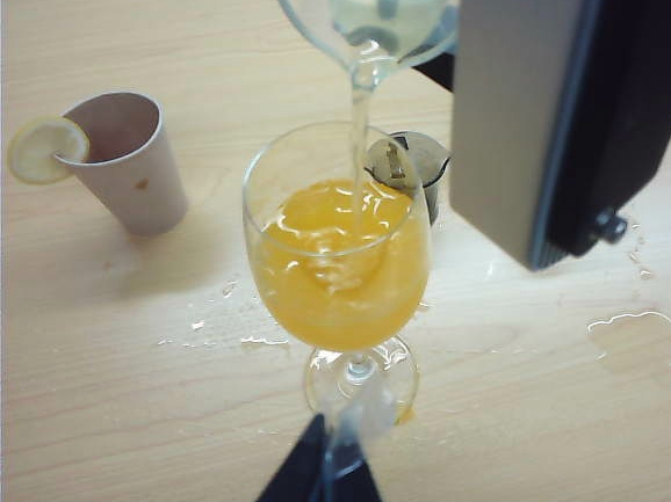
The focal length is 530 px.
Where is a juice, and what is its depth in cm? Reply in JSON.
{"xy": [341, 276], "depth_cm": 20.1}
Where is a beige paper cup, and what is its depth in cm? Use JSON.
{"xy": [130, 171], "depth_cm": 35.7}
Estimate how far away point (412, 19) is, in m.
0.156
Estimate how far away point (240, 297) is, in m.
0.388
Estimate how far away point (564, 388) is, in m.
0.344
